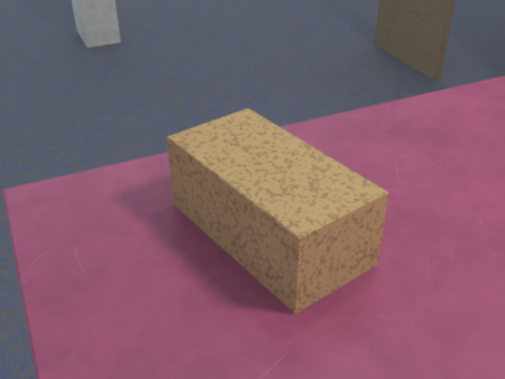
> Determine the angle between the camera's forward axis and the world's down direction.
55°
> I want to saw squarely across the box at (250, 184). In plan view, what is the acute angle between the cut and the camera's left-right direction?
37°
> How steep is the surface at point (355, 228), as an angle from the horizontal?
90°
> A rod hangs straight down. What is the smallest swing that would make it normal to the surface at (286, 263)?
90°
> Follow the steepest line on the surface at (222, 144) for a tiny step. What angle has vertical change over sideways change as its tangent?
0°
